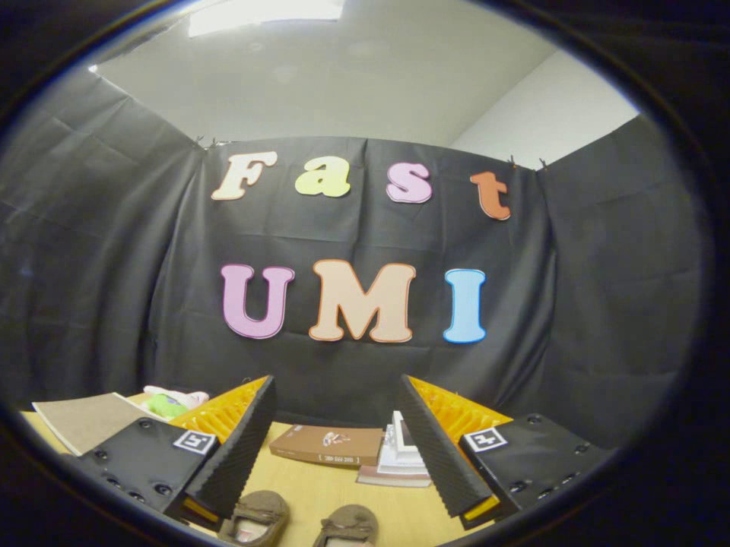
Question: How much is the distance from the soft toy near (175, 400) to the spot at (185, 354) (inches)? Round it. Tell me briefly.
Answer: 15 in

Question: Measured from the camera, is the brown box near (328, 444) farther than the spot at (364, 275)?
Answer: No.

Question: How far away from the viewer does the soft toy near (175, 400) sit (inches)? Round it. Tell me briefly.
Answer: The depth is 17 in.

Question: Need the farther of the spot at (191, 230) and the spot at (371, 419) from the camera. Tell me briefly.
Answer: The spot at (191, 230) is deeper.

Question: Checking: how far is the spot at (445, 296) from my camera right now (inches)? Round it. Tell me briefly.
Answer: It's 32 in away.

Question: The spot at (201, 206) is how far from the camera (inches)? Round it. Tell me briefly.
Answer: It's 39 in away.

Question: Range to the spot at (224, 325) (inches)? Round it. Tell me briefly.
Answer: Estimated at 33 in.

